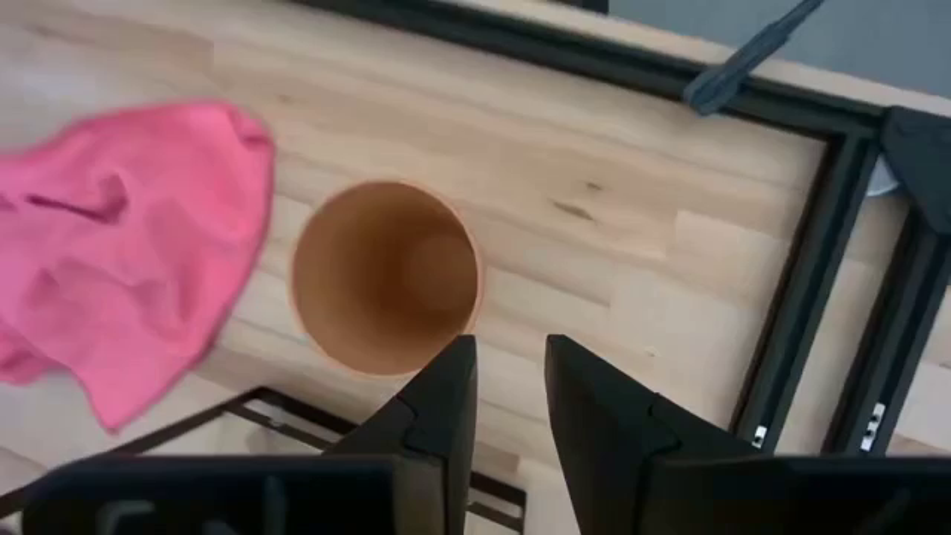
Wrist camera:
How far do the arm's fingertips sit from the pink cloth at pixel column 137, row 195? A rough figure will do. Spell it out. thirty-two centimetres
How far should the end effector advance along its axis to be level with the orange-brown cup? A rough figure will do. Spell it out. nineteen centimetres
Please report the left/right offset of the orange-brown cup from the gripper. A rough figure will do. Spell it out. six centimetres to the left
